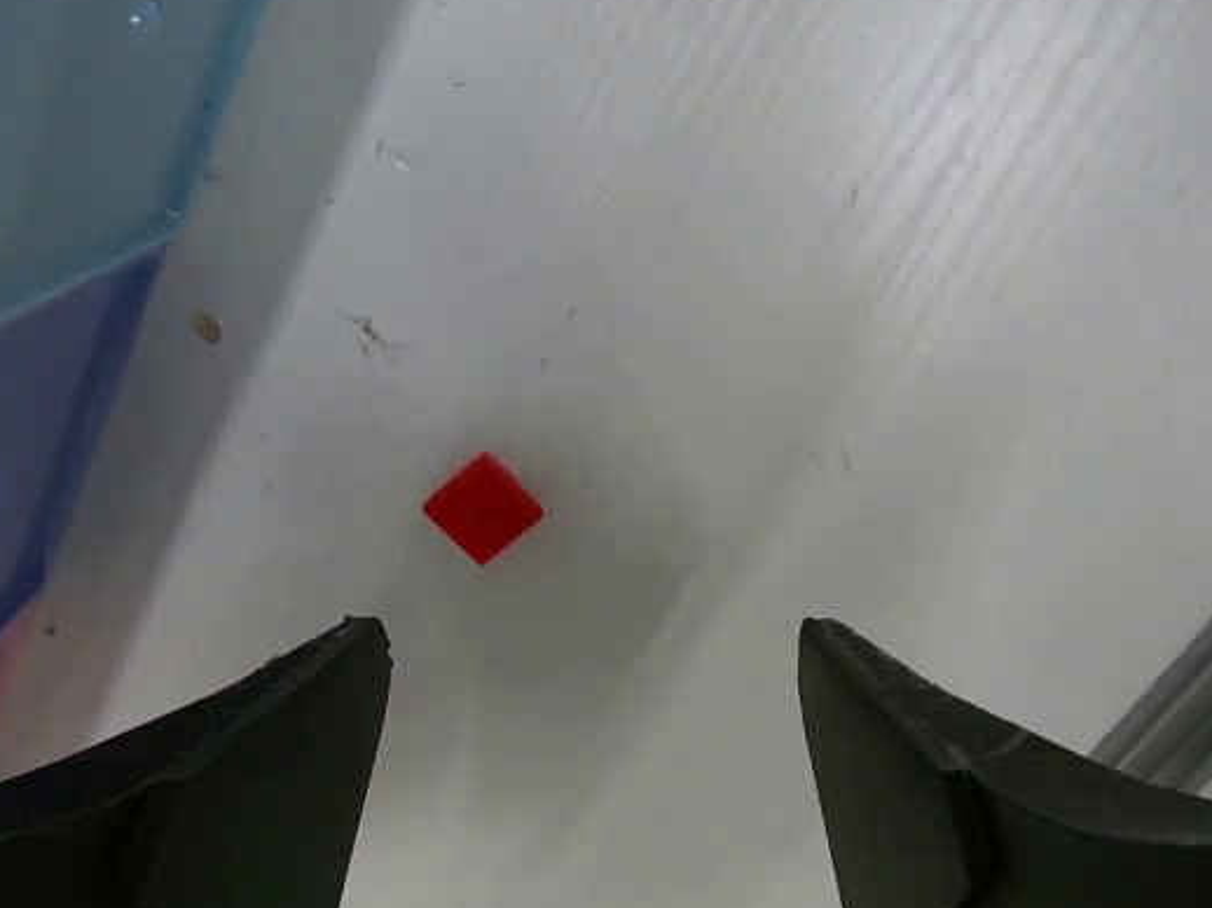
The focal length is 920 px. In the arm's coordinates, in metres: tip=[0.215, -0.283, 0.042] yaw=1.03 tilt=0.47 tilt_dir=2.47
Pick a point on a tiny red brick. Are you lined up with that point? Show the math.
Tiny red brick: at (483, 508)
Where the gripper would land: (582, 561)
Error right in the image: about -0.018 m
Error up in the image: about 0.013 m
Image right, in the arm's axes = (cos(yaw), sin(yaw)) = (cos(1.03), sin(1.03)) = (0.515, 0.857)
Image up, in the arm's axes = (-sin(yaw), cos(yaw)) = (-0.857, 0.515)
Move = error right * image right + error up * image up = -0.018 * (0.515, 0.857) + 0.013 * (-0.857, 0.515) = (-0.020, -0.009) m
Target = tip + move = (0.215, -0.283) + (-0.020, -0.009) = (0.195, -0.292) m
Length of the move = sqrt((-0.020)^2 + (-0.009)^2) = 0.022 m
Lined up (within 0.02 m)? 0.022 >= 0.02, so no
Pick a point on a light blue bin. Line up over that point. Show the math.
Light blue bin: at (40, 127)
Where the gripper would land: (582, 561)
Error right in the image: about -0.053 m
Error up in the image: about 0.077 m
Image right, in the arm's axes = (cos(yaw), sin(yaw)) = (cos(1.03), sin(1.03)) = (0.515, 0.857)
Image up, in the arm's axes = (-sin(yaw), cos(yaw)) = (-0.857, 0.515)
Move = error right * image right + error up * image up = -0.053 * (0.515, 0.857) + 0.077 * (-0.857, 0.515) = (-0.093, -0.006) m
Target = tip + move = (0.215, -0.283) + (-0.093, -0.006) = (0.122, -0.289) m
Length of the move = sqrt((-0.093)^2 + (-0.006)^2) = 0.093 m
Lined up before the move (within 0.02 m)? 0.093 >= 0.02, so no
